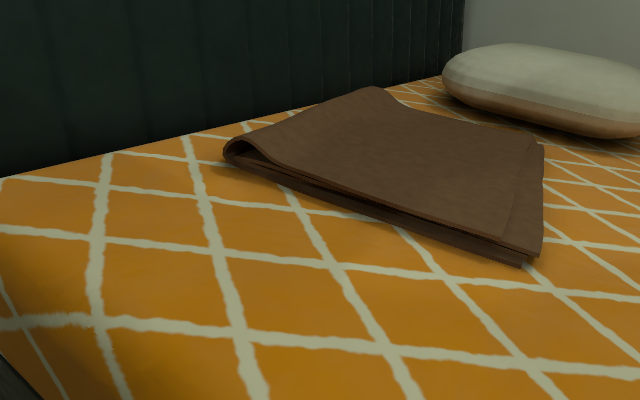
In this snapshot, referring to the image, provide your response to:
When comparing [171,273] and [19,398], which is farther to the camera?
[19,398]

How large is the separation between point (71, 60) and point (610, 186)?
68.4cm

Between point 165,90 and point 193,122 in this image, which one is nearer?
point 165,90

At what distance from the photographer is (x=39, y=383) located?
0.339m

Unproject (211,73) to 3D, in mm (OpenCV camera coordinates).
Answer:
(-152, -177, 638)

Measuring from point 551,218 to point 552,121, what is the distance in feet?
1.197

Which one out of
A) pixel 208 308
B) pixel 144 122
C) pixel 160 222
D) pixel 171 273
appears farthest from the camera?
pixel 144 122

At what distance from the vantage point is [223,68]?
0.654 metres

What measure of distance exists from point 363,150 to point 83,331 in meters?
0.365

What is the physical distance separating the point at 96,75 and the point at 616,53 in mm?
1376

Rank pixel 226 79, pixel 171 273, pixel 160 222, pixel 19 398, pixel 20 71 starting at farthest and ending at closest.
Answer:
pixel 226 79, pixel 20 71, pixel 19 398, pixel 160 222, pixel 171 273

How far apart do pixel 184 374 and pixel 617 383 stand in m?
0.265

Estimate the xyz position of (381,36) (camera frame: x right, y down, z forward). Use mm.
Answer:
(137, -365, 1018)

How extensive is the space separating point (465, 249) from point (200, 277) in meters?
0.231

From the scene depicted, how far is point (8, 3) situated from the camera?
1.396ft

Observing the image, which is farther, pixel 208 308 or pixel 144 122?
pixel 144 122

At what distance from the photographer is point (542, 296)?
36.2 centimetres

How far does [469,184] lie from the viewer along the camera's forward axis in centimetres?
49.8

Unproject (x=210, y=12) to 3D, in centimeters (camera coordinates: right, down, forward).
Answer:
(-14.9, -25.5, 61.9)

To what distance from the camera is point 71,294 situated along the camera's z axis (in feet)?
0.981

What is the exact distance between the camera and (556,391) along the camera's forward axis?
0.899 feet

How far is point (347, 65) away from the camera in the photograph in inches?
36.37

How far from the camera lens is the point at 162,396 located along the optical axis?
0.815ft
